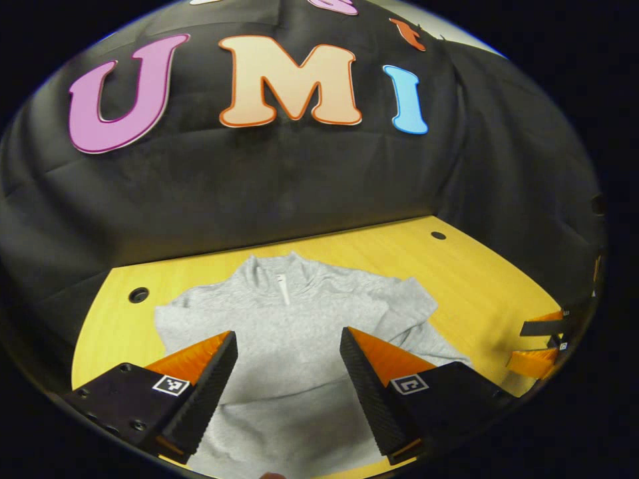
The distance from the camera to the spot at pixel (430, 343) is 27.1 cm.
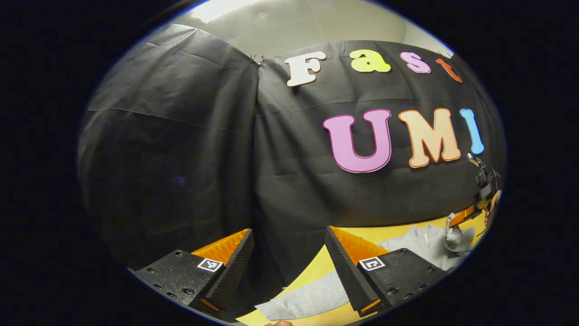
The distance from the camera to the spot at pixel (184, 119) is 36.8 cm.
